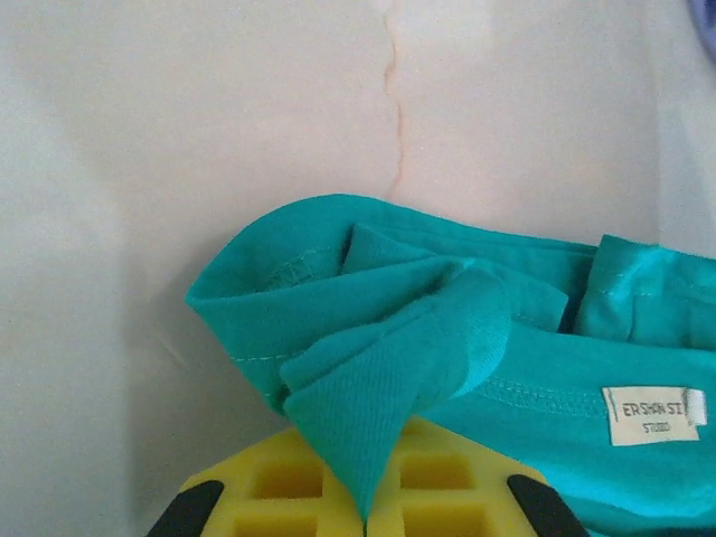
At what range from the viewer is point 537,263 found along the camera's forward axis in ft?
0.463

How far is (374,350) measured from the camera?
2.85 inches

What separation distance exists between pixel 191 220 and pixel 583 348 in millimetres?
116

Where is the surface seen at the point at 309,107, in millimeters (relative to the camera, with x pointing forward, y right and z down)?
(117, -13, -43)

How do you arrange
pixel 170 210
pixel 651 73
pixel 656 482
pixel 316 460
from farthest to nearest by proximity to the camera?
pixel 651 73
pixel 656 482
pixel 170 210
pixel 316 460

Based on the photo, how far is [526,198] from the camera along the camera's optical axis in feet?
0.541

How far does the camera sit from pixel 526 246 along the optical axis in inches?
5.55

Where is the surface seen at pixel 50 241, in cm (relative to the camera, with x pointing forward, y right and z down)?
(8.5, -6.0, -0.5)

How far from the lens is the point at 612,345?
0.136 meters

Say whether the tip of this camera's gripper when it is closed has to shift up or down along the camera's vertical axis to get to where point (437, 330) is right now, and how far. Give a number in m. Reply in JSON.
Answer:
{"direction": "up", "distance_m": 0.023}

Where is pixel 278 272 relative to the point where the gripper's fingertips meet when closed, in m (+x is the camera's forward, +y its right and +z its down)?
(0.006, -0.020, -0.034)

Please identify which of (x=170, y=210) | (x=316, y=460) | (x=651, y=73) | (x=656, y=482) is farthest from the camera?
(x=651, y=73)

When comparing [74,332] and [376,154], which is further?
[376,154]

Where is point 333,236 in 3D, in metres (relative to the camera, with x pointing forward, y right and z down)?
(0.107, -0.006, -0.008)

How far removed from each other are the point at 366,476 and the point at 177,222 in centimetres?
6.8

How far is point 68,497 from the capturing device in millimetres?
84

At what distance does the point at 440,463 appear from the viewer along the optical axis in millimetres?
72

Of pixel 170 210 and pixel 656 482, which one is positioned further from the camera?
pixel 656 482

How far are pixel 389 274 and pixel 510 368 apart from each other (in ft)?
0.161

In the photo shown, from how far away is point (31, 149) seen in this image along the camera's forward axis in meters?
0.084

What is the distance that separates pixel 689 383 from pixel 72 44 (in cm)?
19.3

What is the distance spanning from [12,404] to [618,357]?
154 mm

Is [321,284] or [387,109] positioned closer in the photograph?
[321,284]

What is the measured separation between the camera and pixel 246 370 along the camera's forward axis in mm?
86

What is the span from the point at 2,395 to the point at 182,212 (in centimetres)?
4.8

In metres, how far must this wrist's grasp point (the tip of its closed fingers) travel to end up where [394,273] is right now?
0.035

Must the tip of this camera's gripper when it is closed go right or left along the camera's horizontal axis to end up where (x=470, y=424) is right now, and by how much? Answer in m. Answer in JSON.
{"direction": "right", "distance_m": 0.027}
